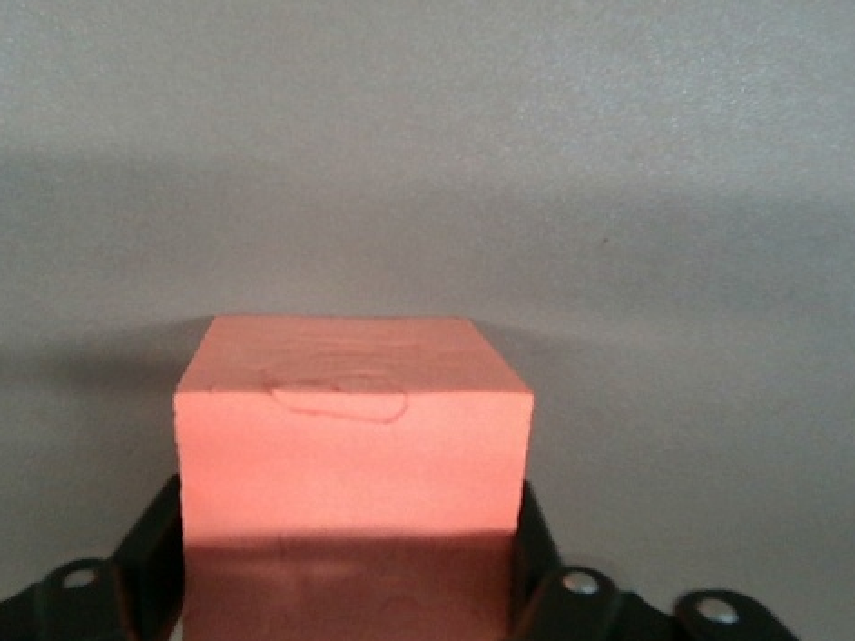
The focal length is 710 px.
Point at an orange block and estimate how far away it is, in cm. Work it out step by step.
Position in the image: (354, 447)
Edges: (182, 506), (518, 506)
Apparent size = 518 - 182 = 336 px
Physical size ~ 6.0 cm
Distance = focal length * physical size / apparent size = 710 * 6.0 / 336 = 12.7 cm
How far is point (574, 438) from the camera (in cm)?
18.3
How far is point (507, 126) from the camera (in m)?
0.169
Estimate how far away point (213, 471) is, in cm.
12.1
